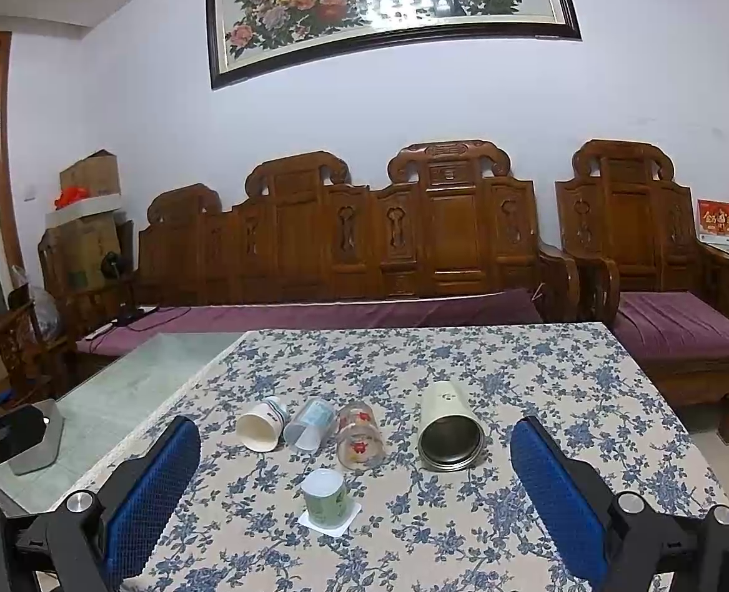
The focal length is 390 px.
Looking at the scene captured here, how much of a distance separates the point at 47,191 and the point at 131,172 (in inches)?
25.42

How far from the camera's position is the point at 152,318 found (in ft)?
5.75

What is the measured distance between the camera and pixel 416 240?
1.60 metres

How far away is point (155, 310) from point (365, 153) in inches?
53.51

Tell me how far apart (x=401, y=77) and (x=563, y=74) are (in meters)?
0.72

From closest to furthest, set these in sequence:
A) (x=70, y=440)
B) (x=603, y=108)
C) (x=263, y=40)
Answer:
(x=70, y=440) < (x=603, y=108) < (x=263, y=40)

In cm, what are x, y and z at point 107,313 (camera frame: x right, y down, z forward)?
(-138.5, 7.7, 174.7)

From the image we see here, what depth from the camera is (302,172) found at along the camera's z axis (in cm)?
169.8

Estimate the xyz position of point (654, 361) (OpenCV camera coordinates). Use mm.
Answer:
(832, 174, 861)

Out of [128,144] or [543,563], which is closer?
[543,563]

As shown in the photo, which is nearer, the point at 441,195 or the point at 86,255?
the point at 441,195

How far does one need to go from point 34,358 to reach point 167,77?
5.409 feet

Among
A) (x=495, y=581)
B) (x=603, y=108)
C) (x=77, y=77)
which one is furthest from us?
(x=77, y=77)

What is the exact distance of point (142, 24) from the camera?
1.67 m

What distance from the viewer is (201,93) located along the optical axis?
1.73 metres

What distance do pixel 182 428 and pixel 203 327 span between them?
1.57 metres

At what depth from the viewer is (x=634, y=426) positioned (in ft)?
1.56

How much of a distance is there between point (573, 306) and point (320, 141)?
4.227 feet

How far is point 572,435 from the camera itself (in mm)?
496

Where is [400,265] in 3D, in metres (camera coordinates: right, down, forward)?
(0.154, -0.131, 1.628)

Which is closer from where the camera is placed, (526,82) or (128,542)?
(128,542)

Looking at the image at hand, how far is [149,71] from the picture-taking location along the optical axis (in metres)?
1.75

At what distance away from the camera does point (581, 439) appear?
480 mm
